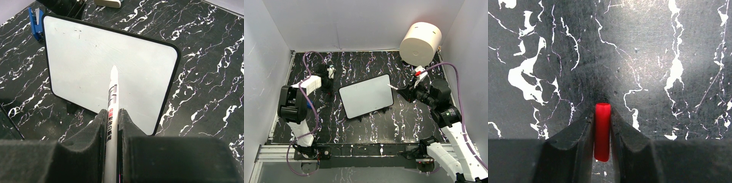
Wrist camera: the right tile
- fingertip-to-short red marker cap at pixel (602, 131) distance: 3 cm.
